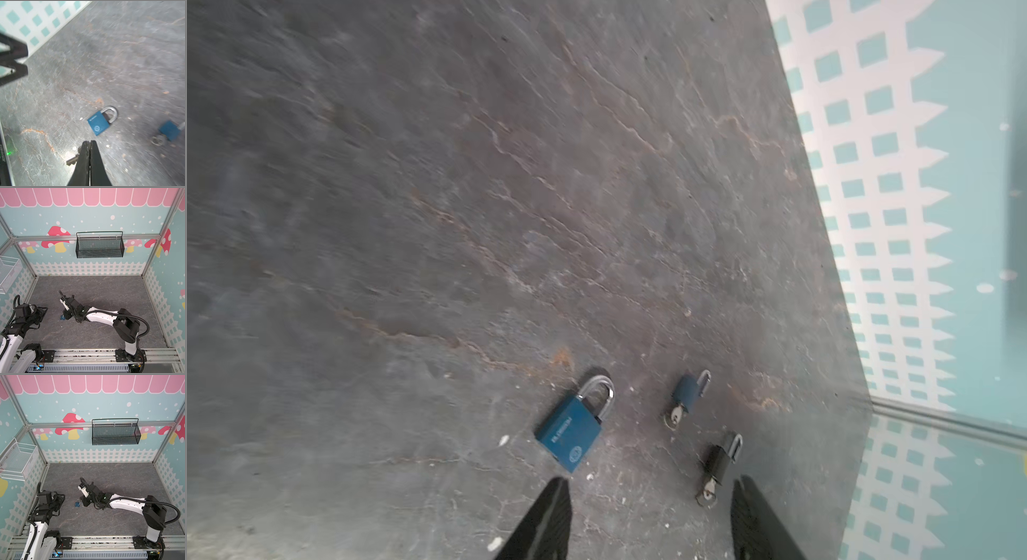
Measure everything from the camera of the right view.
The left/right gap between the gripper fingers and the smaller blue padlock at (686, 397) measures 3.9 centimetres to the right.
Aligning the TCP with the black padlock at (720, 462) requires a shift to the right.
